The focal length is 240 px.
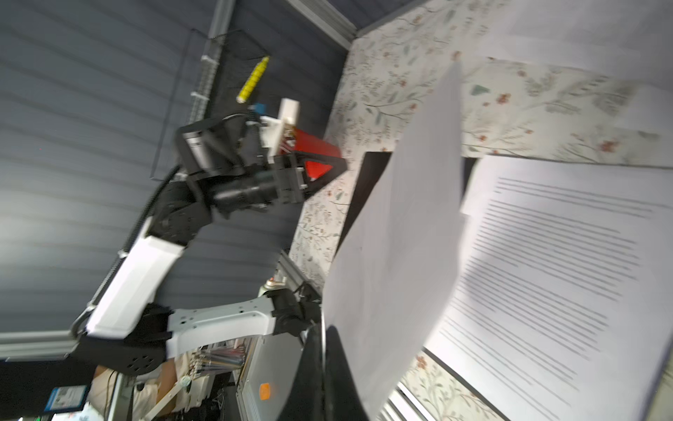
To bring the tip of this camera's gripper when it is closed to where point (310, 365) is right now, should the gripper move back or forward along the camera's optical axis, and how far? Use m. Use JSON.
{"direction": "back", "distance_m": 0.023}

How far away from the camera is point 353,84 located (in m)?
0.711

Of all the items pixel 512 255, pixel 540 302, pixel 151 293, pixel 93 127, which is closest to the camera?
pixel 540 302

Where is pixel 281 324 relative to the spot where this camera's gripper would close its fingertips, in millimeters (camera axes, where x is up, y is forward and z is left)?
(-190, 415, 93)

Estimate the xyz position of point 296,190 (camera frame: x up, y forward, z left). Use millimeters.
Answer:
(18, 304, 37)

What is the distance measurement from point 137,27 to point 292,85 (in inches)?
15.28

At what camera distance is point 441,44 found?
1.580 ft

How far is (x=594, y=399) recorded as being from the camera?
238 millimetres

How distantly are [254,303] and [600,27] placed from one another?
67.4 centimetres

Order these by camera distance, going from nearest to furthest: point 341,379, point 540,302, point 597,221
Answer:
1. point 341,379
2. point 597,221
3. point 540,302

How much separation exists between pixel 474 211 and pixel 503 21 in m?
0.302

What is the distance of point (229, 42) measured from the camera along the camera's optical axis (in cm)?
63.3

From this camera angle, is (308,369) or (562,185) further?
(562,185)

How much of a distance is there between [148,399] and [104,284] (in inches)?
40.17

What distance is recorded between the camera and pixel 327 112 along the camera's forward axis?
0.833m

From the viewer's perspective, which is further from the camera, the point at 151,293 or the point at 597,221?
the point at 151,293

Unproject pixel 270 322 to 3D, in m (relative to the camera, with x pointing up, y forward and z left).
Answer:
(-0.232, 0.499, 0.115)

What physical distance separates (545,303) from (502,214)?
0.111m

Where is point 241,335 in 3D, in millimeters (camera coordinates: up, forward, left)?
(-249, 484, 170)

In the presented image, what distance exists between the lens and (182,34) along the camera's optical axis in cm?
57.9

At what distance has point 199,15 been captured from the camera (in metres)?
0.588

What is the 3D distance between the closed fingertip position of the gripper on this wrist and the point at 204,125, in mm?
299

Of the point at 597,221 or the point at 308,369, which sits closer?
the point at 308,369

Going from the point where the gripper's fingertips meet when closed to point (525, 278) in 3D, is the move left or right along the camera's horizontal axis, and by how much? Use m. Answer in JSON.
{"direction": "right", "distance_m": 0.255}

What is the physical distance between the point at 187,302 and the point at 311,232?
0.435 m

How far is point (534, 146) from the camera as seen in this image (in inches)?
12.74

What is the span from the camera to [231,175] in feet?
1.136
